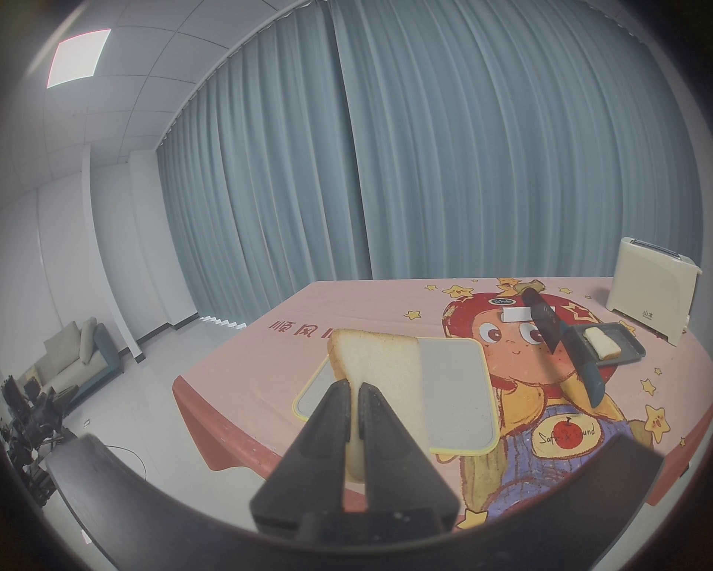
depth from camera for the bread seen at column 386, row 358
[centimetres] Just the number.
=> 10.6
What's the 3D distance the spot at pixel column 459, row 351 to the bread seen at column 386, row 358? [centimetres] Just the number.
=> 23.7
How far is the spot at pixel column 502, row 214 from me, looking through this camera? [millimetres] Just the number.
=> 809
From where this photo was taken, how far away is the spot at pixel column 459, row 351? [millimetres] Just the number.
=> 278
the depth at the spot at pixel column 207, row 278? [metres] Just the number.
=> 2.080
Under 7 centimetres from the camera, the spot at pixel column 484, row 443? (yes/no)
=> no
